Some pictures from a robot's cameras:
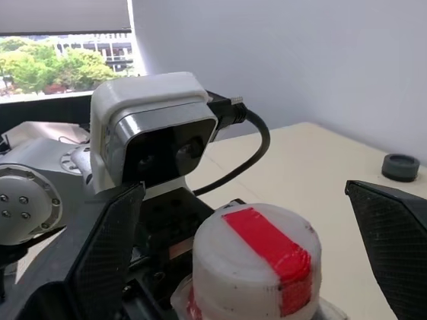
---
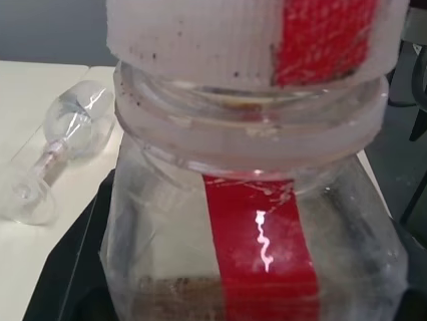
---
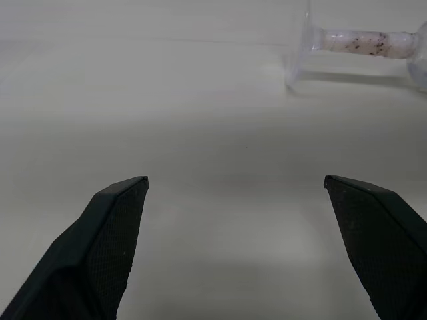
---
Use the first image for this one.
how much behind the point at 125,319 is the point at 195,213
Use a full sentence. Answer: The camera's distance to the point at 195,213 is greater than its distance to the point at 125,319 by 29 millimeters.
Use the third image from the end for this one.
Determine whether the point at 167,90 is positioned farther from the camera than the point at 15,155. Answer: No
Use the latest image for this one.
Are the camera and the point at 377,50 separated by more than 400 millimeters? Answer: No
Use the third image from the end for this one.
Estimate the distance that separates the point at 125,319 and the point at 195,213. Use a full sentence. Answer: Going straight from the point at 125,319 to the point at 195,213 covers 56 millimeters.
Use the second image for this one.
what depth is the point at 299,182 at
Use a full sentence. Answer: Measured from the camera, the point at 299,182 is 64 millimeters away.
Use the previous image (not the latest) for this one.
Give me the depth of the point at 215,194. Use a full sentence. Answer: The point at 215,194 lies at roughly 62 millimeters from the camera.
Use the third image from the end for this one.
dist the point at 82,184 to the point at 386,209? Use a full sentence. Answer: The 3D distance between the point at 82,184 and the point at 386,209 comes to 187 millimeters.
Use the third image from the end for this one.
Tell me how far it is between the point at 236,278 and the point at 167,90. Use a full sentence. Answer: The point at 167,90 lies at a distance from the point at 236,278 of about 77 millimeters.
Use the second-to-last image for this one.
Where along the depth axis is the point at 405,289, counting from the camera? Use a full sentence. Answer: The z-distance from the camera to the point at 405,289 is 64 millimeters.
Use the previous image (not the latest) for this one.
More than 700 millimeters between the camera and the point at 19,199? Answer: No
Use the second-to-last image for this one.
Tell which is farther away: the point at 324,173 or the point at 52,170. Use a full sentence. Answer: Between the point at 324,173 and the point at 52,170, the one lying at greater depth is the point at 52,170.
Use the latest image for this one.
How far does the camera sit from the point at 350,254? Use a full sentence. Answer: The point at 350,254 lies at roughly 85 millimeters from the camera.
